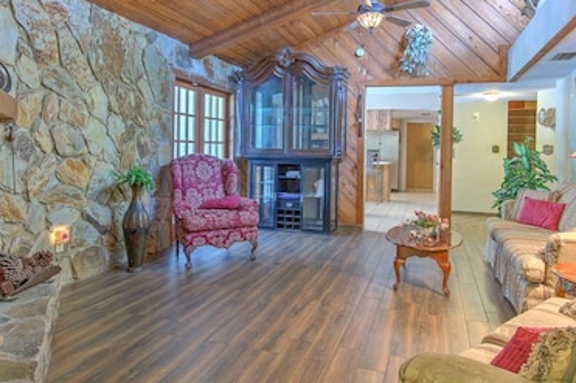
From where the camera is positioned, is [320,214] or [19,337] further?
[320,214]

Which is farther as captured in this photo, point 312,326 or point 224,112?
point 224,112

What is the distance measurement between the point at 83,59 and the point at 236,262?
230 cm

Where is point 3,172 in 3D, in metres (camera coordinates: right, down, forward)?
(-1.97, -0.14, 3.08)

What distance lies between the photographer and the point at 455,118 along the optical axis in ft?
25.5

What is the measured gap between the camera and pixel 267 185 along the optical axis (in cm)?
617

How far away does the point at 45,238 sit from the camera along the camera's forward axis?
343 centimetres

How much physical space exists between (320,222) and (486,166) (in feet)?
11.7

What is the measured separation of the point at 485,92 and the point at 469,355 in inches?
225

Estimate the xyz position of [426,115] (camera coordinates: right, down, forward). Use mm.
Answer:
(3550, -1966, 10776)

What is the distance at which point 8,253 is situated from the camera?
3051 mm

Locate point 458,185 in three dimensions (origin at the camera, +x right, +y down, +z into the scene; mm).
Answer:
(3113, -130, 7717)

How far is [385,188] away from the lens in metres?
9.52

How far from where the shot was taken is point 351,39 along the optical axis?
5.98m

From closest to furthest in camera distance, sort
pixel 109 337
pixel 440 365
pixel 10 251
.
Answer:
pixel 440 365 < pixel 109 337 < pixel 10 251

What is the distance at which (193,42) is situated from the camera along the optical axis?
5.10m

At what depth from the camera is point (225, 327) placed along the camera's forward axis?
282cm

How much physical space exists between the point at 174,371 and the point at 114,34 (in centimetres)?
309

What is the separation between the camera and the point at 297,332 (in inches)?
109

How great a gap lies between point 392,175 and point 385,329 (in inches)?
351

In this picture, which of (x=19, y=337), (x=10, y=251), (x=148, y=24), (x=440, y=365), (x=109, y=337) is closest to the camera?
(x=440, y=365)

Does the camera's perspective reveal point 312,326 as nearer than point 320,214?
Yes

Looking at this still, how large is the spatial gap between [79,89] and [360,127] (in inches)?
147
